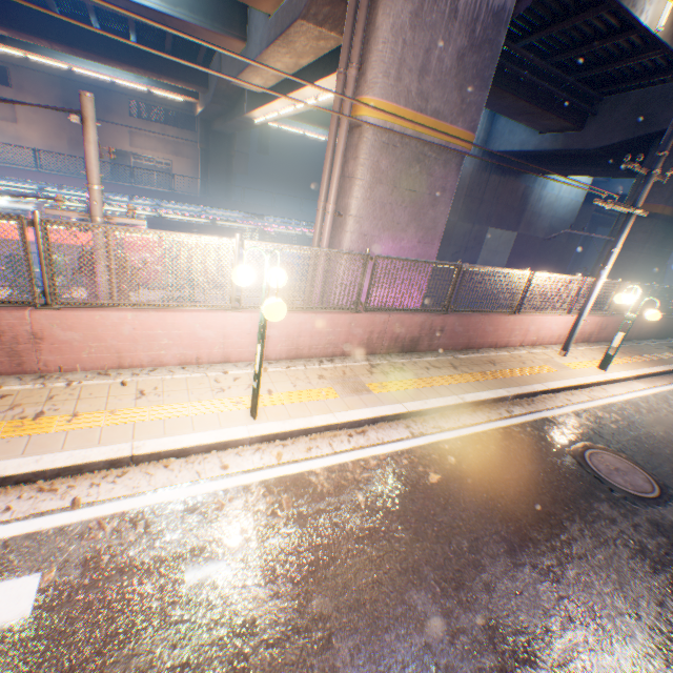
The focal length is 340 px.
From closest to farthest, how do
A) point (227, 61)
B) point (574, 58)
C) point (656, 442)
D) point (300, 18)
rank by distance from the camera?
point (656, 442), point (300, 18), point (574, 58), point (227, 61)

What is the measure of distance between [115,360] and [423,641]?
17.6 ft

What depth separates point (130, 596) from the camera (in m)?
2.85

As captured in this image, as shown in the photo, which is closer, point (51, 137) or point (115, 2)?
point (115, 2)

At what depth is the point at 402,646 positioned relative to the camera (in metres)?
2.88

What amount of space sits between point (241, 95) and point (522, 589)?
993 inches

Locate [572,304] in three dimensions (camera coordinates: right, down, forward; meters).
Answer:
(7.25, -0.98, 10.33)

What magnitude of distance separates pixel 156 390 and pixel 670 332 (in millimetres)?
19978

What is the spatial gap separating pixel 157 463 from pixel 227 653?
7.25ft

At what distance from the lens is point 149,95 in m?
36.9

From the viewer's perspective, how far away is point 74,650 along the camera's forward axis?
2488 mm

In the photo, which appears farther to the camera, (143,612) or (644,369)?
(644,369)

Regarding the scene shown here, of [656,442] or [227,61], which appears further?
[227,61]

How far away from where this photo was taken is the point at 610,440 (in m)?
6.60

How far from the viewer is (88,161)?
5734mm

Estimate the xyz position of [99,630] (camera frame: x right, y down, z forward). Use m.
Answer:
(-1.84, 2.29, 2.62)

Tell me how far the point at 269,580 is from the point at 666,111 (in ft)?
64.1

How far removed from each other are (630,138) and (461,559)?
59.1 feet

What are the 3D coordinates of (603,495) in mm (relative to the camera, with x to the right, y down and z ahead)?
(4026, 2406, 5082)

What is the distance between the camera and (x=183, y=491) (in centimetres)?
386

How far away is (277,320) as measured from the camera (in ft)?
12.8

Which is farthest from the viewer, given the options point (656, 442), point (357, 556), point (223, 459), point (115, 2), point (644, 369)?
point (115, 2)

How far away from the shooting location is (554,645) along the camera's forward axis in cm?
310
